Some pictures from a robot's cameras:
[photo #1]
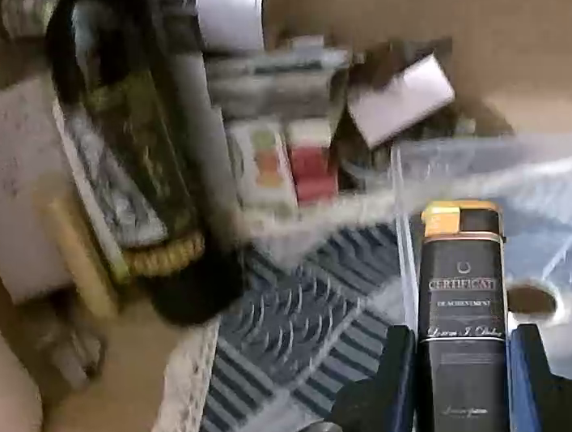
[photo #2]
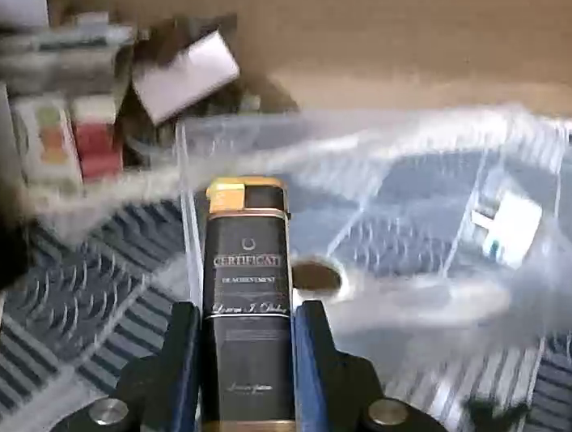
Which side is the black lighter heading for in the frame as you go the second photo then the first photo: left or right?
right
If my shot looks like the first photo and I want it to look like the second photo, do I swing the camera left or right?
right
